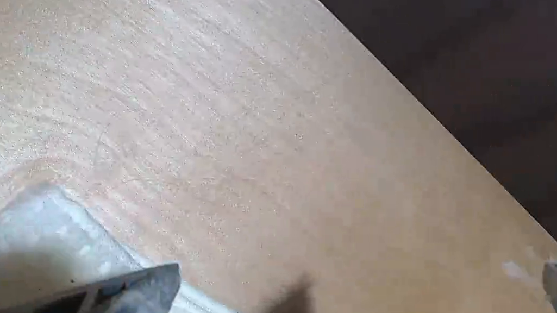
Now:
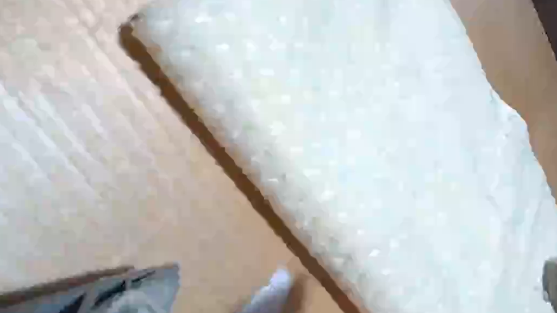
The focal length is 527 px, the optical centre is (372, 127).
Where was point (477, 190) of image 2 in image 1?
out of view
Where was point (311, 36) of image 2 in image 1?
out of view
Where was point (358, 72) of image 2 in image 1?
out of view
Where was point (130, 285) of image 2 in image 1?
on the gripper
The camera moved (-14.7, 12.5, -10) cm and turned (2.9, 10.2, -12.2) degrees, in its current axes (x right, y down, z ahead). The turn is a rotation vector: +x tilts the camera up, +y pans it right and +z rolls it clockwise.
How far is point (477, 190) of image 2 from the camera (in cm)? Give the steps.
Match in image 1: out of view, so can't triangulate
Depth ≈ 25.3 cm
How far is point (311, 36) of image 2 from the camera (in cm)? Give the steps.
Match in image 1: out of view, so can't triangulate
Depth ≈ 17.6 cm
